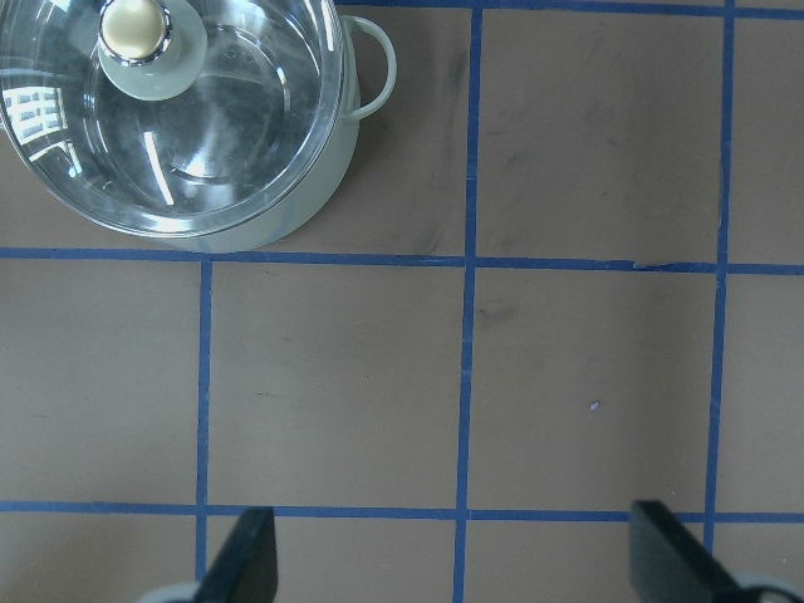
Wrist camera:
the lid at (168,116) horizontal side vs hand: left
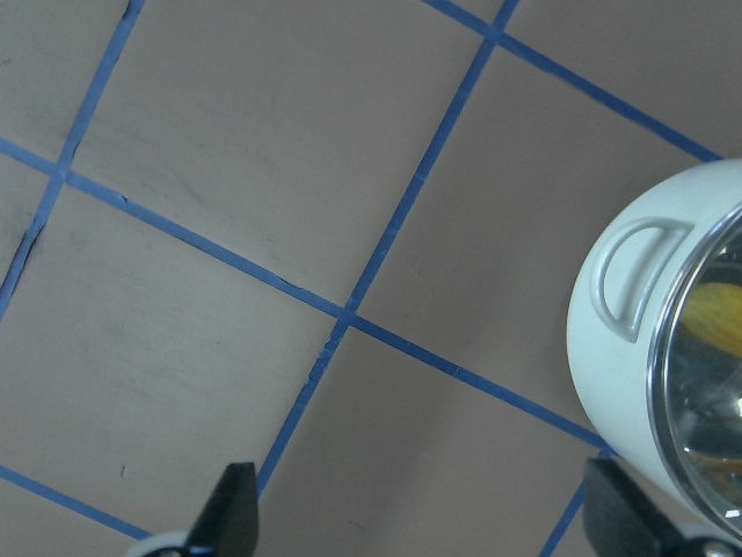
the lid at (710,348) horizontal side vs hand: right
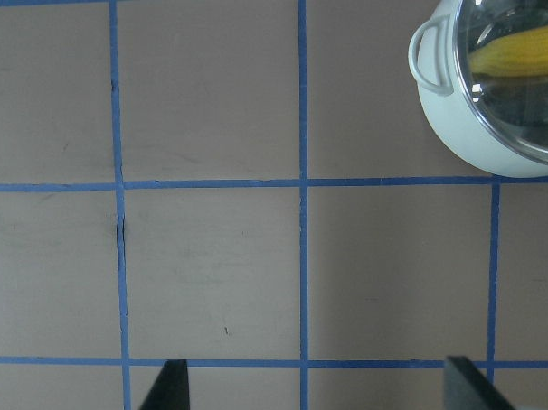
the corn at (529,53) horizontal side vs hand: right
